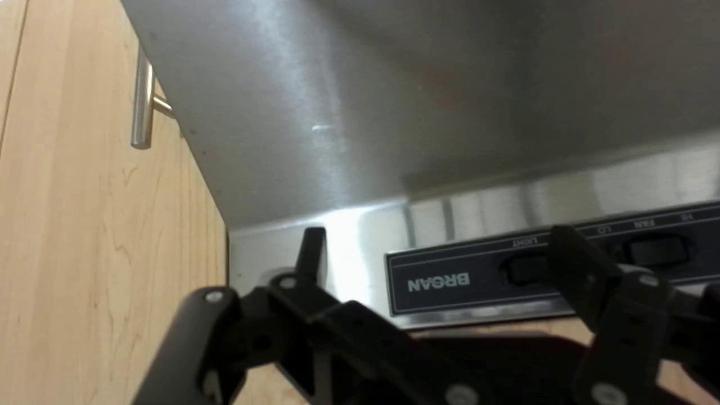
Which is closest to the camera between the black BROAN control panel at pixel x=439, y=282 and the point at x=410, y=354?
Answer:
point at x=410, y=354
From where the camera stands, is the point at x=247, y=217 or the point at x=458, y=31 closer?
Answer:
point at x=458, y=31
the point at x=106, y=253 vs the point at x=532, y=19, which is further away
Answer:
point at x=106, y=253
